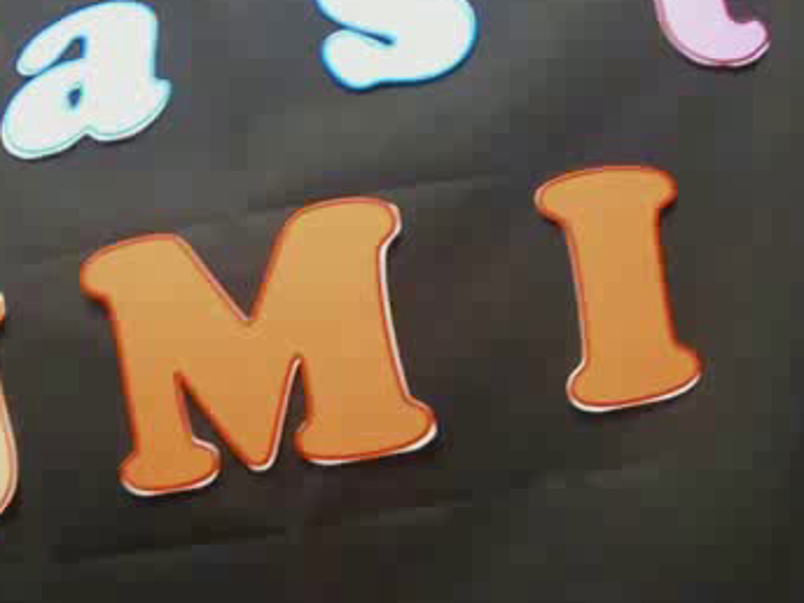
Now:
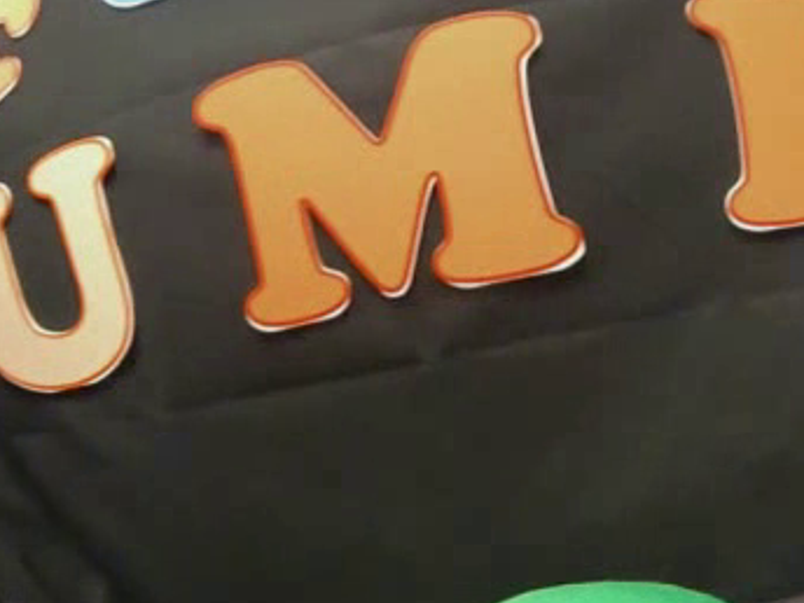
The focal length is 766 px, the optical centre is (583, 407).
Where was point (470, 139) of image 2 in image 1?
[332, 324]
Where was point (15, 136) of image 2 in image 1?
out of view
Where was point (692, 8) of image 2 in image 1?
[542, 196]
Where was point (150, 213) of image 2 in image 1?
[35, 373]
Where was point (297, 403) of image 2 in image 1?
[172, 561]
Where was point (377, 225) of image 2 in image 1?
[244, 402]
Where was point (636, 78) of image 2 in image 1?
[489, 262]
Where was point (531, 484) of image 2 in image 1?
out of view
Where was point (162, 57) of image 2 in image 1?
[55, 214]
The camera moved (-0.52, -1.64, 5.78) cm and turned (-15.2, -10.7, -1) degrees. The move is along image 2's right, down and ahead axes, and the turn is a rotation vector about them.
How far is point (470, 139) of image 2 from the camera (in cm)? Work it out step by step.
In image 1: (332, 324)
Lens distortion: too large to triangulate
Depth: about 74.6 cm
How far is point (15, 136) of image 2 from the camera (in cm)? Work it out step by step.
In image 1: out of view, so can't triangulate
Depth: about 70.8 cm
